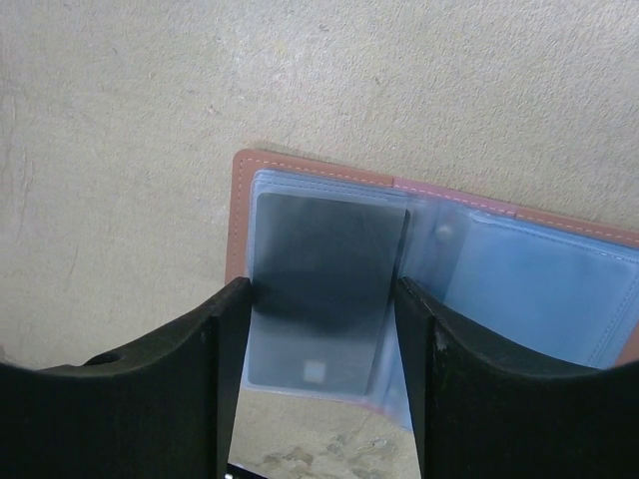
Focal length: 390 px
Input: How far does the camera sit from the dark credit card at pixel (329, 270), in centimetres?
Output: 14.9 centimetres
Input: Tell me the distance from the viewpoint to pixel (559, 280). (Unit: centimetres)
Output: 13.1 centimetres
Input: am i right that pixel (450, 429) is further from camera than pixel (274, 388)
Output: no
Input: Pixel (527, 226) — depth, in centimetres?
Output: 13.0 centimetres
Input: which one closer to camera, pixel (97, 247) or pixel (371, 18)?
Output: pixel (371, 18)
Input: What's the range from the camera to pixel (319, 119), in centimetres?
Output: 13.9 centimetres
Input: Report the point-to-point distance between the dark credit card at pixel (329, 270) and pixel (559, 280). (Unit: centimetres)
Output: 7.9 centimetres
